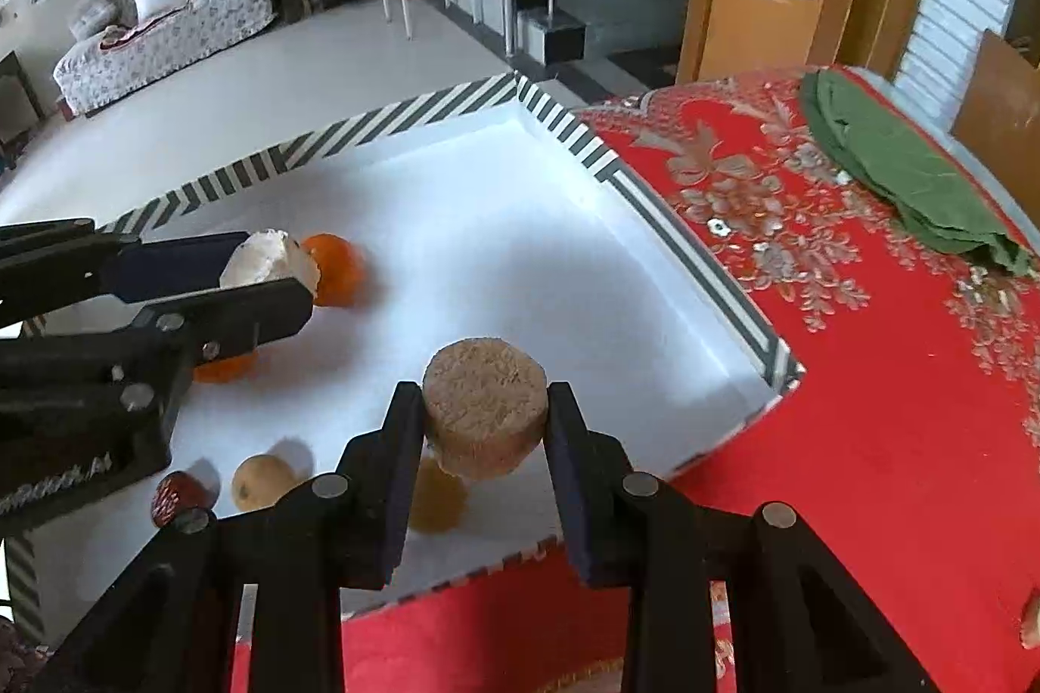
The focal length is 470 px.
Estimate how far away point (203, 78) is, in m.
2.243
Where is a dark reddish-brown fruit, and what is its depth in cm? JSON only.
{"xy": [178, 490], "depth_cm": 13.8}
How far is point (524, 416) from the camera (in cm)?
10.6
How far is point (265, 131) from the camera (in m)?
1.729
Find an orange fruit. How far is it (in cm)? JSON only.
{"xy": [342, 272], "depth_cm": 19.4}
